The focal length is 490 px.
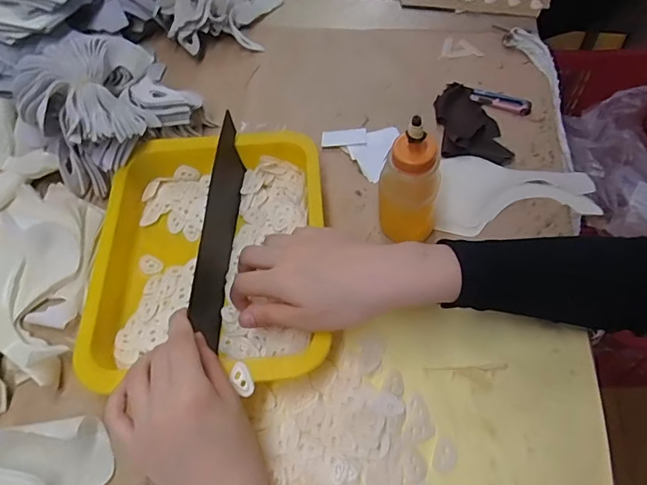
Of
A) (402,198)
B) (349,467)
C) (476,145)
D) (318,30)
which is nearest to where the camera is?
(349,467)

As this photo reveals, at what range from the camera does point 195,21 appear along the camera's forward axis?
1.952ft

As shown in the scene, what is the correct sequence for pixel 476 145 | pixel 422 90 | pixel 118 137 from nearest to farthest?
pixel 118 137 < pixel 476 145 < pixel 422 90

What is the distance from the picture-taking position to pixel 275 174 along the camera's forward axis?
49.5cm

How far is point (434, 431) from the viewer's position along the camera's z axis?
369 mm

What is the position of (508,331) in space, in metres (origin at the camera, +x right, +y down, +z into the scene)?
(0.156, 0.075, 0.405)

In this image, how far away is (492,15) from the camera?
70.5 cm

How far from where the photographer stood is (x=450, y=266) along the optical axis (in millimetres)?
346

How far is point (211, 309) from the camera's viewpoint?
41.8cm

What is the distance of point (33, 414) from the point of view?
393mm

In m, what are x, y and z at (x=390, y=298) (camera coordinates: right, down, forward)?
(0.049, 0.041, 0.354)

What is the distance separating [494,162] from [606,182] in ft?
1.463

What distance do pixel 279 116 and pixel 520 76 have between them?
29.5 centimetres

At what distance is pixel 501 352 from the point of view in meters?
0.396

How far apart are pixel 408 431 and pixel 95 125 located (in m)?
0.370

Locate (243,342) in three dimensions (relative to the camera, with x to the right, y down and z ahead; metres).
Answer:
(-0.065, 0.083, 0.405)

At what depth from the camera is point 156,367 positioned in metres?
0.330

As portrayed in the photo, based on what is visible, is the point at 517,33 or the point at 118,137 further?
the point at 517,33

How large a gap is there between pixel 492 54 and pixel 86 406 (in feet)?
1.892

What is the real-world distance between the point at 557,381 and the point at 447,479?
0.383 ft

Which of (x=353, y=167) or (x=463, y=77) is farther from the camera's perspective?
(x=463, y=77)

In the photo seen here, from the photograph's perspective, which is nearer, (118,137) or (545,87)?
(118,137)

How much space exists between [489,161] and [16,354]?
46.8 cm
